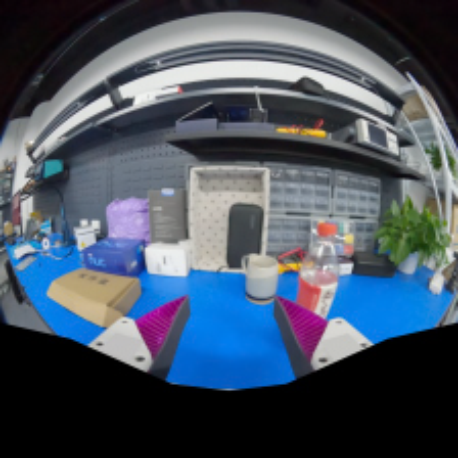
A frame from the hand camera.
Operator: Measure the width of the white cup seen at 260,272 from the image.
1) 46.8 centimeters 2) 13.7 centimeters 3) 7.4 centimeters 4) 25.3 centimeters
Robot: 3
